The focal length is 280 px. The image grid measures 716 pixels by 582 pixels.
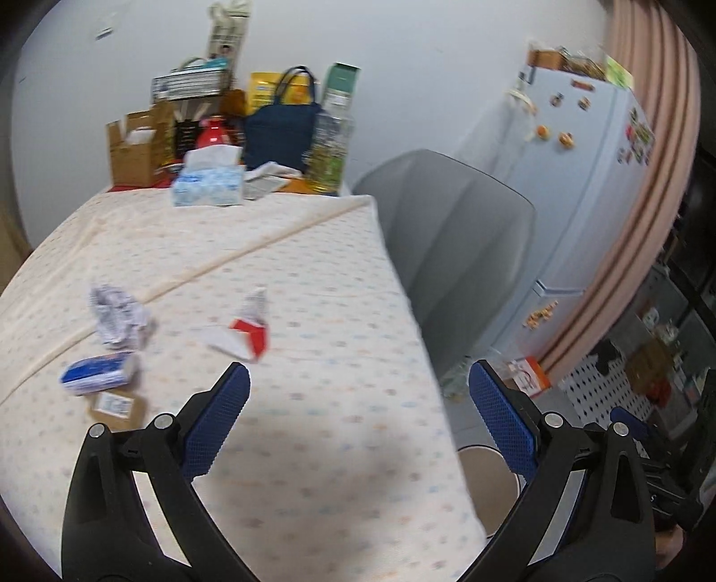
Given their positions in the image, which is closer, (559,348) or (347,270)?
(347,270)

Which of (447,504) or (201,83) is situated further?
(201,83)

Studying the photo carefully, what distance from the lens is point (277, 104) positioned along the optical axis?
0.560 meters

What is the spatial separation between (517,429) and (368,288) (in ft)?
1.011

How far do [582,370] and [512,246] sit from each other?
172.9 cm

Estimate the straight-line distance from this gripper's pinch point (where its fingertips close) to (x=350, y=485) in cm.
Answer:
12.5

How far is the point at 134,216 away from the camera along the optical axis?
0.354 m

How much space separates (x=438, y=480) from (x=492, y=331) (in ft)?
3.510

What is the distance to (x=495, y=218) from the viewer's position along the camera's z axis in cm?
52.5

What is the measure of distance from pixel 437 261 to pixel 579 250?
2.133 feet

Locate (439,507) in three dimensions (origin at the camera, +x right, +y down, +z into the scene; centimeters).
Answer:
(6.7, 18.0, 16.5)

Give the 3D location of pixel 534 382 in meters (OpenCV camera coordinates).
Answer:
(0.879, 0.473, 1.109)

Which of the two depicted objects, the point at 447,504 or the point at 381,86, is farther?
the point at 381,86

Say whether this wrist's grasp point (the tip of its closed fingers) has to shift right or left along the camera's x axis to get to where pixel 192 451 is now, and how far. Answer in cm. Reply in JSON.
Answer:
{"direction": "left", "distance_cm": 4.8}

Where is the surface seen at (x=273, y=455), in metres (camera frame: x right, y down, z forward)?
(-0.066, 0.131, 0.177)

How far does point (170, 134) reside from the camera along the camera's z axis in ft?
1.832

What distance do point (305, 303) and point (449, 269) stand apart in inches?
15.63

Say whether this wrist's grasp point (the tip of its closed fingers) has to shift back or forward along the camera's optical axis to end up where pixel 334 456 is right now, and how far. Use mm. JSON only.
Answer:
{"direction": "forward", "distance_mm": 59}

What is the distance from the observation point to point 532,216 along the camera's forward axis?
48.0 centimetres

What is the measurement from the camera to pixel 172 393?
0.188m

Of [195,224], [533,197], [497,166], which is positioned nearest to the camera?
[195,224]

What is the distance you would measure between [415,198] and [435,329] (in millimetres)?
325

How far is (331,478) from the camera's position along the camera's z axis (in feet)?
0.570

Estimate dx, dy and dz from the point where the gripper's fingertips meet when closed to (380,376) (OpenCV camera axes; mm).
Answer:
(23, 54, 132)

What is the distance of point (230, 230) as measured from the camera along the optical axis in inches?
15.31

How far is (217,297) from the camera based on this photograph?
290 mm

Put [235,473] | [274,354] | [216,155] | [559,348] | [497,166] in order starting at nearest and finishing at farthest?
[235,473] < [274,354] < [216,155] < [497,166] < [559,348]
